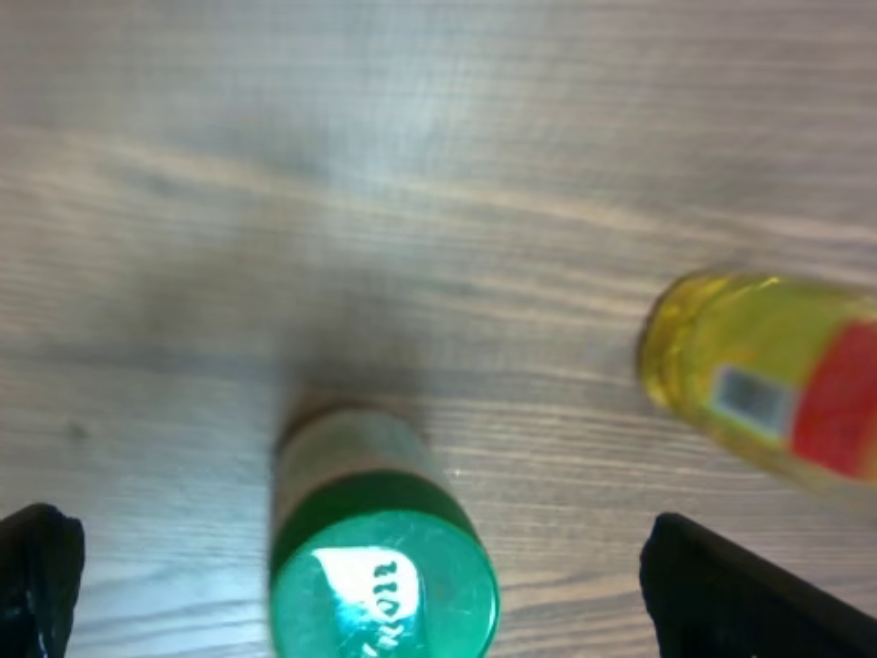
If the bottle @ (782, 362) is pushed straight away from the green-lidded jar, which way does the bottle @ (782, 362) slide in the image, right or left?
A) right
B) left
Answer: A) right
After rotating the image 180 degrees, does the green-lidded jar appear to the left of the bottle @ (782, 362)?
A) yes
B) no
Answer: B) no
